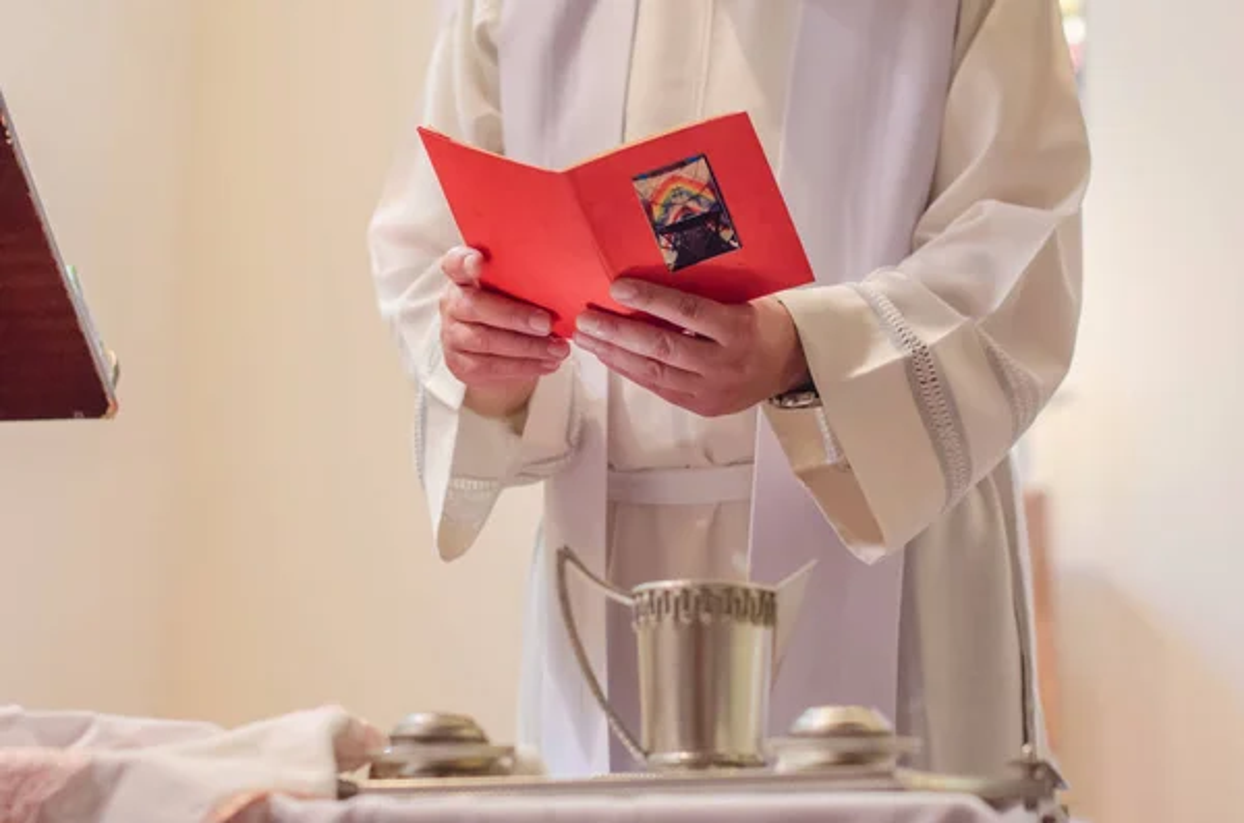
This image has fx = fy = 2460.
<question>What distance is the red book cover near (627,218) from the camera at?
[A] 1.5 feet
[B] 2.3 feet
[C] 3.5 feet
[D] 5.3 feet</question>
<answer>D</answer>
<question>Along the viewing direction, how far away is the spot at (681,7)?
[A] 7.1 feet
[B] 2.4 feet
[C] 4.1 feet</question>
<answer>A</answer>
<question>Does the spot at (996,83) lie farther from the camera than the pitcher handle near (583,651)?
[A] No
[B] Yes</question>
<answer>B</answer>
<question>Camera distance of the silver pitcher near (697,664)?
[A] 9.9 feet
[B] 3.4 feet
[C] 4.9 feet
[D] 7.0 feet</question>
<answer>C</answer>
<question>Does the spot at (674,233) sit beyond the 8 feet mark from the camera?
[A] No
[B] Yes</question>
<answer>A</answer>
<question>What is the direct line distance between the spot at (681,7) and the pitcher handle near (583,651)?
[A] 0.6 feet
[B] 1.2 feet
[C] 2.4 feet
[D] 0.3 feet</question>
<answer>C</answer>
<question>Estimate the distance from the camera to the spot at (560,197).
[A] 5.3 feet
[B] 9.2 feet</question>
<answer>A</answer>
